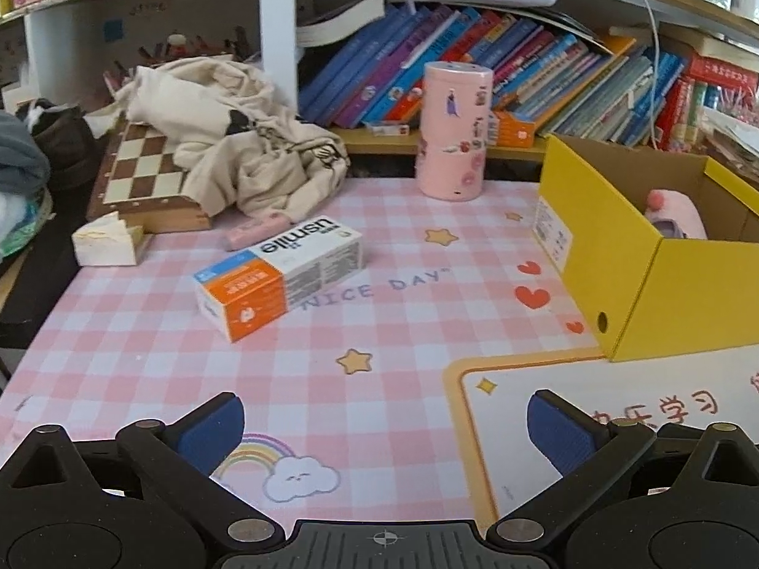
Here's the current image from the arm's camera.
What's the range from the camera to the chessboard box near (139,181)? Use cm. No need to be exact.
46 centimetres
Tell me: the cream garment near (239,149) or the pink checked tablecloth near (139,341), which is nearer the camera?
The pink checked tablecloth
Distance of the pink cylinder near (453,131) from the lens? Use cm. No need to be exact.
51 centimetres
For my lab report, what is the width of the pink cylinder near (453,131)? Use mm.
84 millimetres
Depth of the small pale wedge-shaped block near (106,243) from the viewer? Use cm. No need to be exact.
41 centimetres
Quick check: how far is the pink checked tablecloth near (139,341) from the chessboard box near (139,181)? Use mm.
214 millimetres
